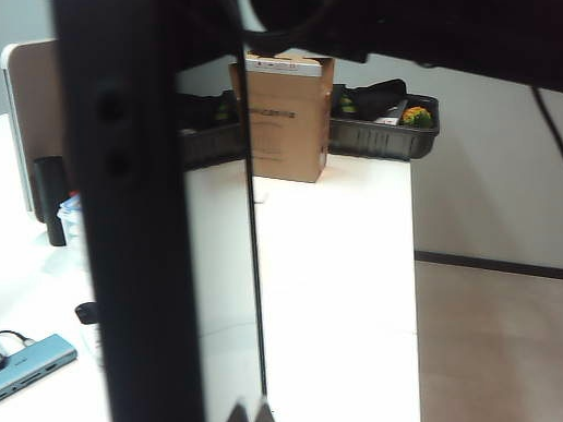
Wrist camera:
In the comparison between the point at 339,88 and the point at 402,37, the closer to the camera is the point at 402,37.
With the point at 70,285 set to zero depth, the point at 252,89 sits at 0.44 m.
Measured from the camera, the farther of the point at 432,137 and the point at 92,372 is the point at 432,137.
